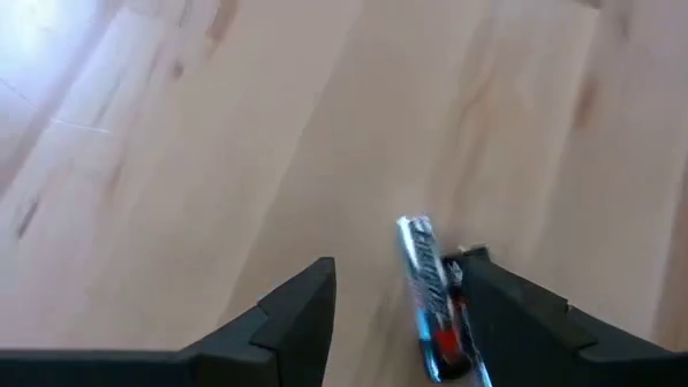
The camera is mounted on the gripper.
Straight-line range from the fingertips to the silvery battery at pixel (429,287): 1cm.
